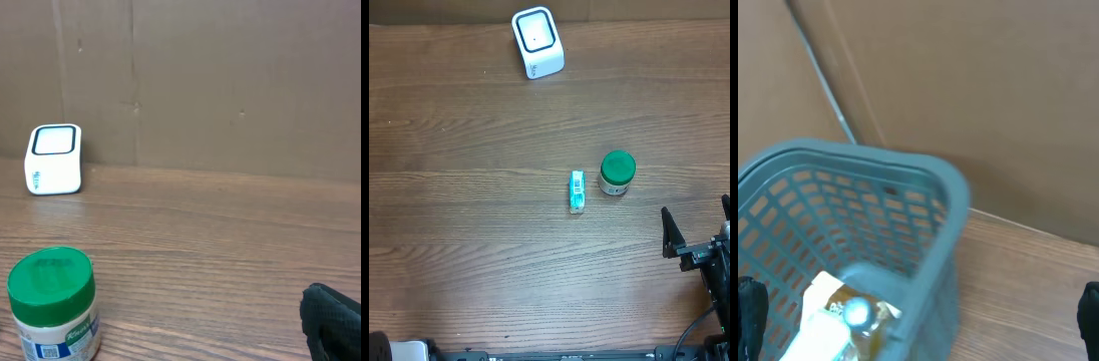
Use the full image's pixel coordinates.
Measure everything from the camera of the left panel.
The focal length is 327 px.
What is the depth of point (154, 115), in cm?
61.0
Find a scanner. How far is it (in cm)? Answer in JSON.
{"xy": [55, 158], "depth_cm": 53.7}
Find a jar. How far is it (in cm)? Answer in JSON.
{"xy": [52, 305], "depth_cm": 22.7}
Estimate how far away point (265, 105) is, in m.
0.558
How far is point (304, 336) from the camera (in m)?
0.294
